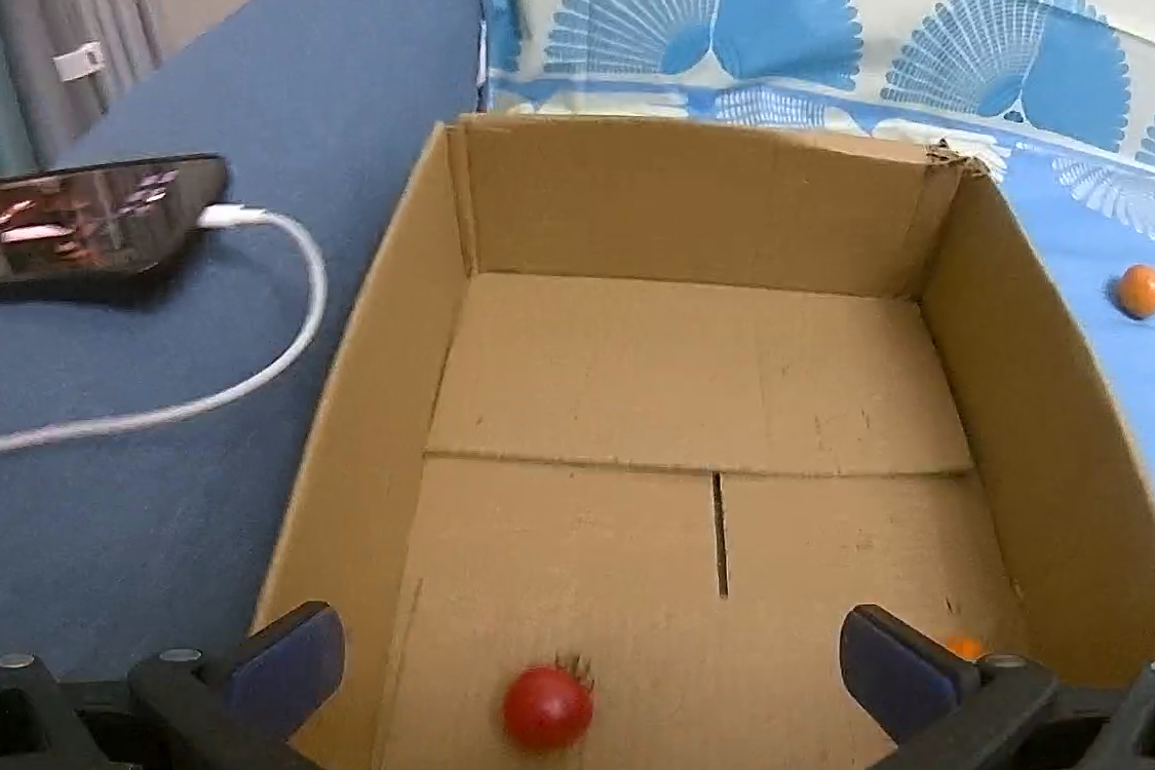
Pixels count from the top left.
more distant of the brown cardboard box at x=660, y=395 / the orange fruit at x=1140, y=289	The orange fruit
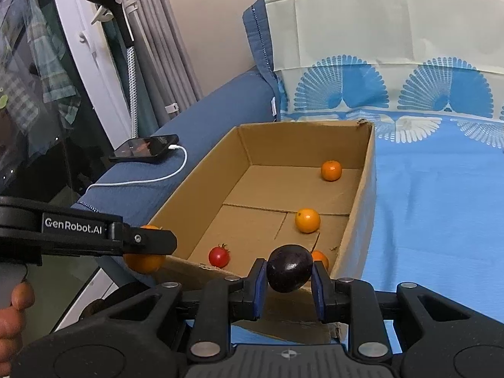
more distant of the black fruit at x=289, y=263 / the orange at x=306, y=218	The orange
